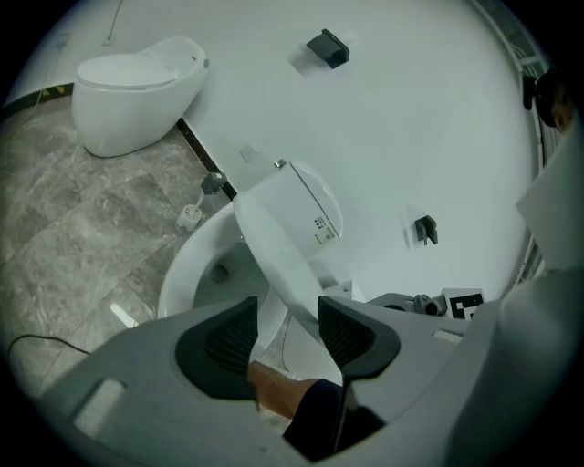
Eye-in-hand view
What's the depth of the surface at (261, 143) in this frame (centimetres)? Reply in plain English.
The camera sees the surface at (261, 143) at a depth of 73.5 cm.
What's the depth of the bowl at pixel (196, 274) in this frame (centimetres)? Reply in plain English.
The camera sees the bowl at pixel (196, 274) at a depth of 24.6 cm.
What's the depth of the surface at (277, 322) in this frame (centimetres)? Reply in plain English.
The camera sees the surface at (277, 322) at a depth of 34.8 cm.
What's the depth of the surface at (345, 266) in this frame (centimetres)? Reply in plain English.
The camera sees the surface at (345, 266) at a depth of 104.1 cm.
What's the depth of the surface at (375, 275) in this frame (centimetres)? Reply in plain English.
The camera sees the surface at (375, 275) at a depth of 101.1 cm.
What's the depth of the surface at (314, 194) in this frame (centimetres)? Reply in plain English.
The camera sees the surface at (314, 194) at a depth of 51.0 cm.
